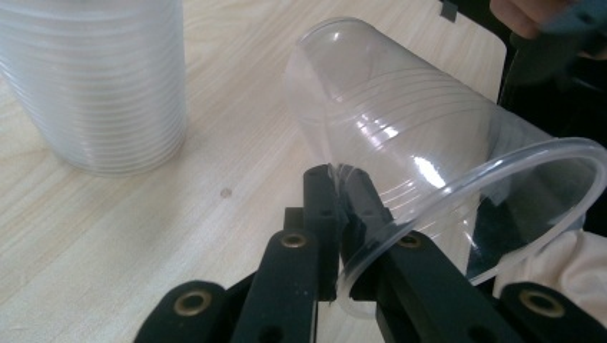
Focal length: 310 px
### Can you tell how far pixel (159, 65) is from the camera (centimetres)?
About 12.7 cm.

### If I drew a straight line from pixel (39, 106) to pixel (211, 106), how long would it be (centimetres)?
About 9.4 cm.

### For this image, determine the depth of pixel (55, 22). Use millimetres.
About 94 mm.

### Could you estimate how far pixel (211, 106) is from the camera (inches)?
About 8.1 in.

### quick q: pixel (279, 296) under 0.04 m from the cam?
No.

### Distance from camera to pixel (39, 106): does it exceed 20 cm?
No.

